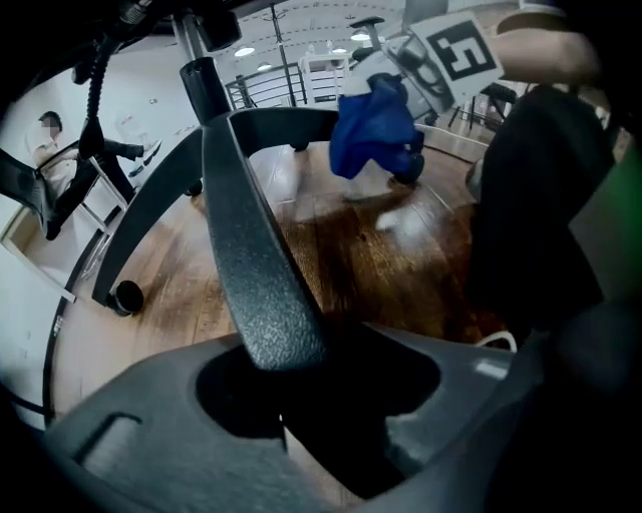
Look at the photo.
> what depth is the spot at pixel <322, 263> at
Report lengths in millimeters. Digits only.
186
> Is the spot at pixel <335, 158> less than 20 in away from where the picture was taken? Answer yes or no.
Yes
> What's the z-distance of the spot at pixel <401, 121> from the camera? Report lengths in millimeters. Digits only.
125
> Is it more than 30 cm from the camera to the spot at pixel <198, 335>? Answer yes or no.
No
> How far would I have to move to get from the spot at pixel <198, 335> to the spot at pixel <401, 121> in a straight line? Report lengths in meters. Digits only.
0.351
